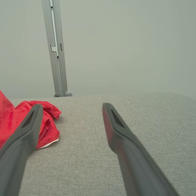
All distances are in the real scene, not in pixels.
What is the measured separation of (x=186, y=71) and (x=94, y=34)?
1.650ft

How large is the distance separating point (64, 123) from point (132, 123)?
6.11 inches

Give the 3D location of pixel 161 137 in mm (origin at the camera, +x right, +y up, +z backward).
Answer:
(122, -78, -324)

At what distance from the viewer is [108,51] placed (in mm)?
766

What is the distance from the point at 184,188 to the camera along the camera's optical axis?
0.232 meters

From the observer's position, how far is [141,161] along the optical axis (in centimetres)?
7.0

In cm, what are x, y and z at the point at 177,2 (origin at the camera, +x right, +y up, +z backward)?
(34.3, 41.5, -71.2)

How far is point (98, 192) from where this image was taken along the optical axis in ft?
0.710

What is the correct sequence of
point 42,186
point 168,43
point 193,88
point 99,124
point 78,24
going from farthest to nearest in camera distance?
point 193,88, point 168,43, point 78,24, point 99,124, point 42,186

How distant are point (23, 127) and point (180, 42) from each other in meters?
0.872

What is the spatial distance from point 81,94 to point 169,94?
438 mm

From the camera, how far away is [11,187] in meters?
0.057

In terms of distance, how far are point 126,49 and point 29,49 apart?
1.585 ft

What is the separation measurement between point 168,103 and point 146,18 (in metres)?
0.456

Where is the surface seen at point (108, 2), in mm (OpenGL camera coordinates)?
(46, 421, -673)

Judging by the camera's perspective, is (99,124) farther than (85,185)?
Yes

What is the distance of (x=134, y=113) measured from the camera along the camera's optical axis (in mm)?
399

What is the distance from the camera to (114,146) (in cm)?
8.9

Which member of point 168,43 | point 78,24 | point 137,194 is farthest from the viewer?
point 168,43

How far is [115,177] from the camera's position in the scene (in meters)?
0.239

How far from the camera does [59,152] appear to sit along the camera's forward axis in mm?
270

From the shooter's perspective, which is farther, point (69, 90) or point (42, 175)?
point (69, 90)
